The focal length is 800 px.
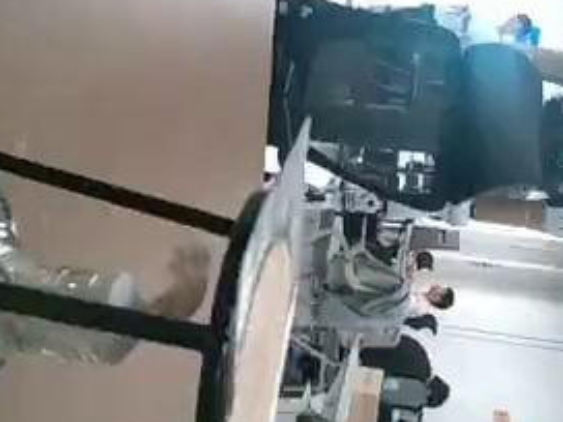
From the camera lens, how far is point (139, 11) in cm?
43.8

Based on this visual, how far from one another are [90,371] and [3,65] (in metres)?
0.186

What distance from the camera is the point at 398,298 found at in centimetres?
457.6

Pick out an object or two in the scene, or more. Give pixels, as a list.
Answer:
- net (243, 319)

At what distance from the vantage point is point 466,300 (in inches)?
262.60

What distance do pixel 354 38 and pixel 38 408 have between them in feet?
5.178

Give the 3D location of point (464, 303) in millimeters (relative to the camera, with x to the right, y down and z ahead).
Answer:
(1525, 771, 6660)

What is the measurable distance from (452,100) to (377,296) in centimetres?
288.6

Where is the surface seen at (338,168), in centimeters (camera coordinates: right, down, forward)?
(11.9, -8.8, 167.9)

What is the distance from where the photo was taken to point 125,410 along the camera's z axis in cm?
49.2

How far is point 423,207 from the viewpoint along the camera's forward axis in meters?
1.757

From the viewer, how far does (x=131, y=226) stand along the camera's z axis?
0.462 meters

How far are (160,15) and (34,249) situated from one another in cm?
17.9

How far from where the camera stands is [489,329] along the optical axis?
21.412 ft

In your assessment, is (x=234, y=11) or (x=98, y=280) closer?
(x=98, y=280)

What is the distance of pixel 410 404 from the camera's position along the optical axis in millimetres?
2749
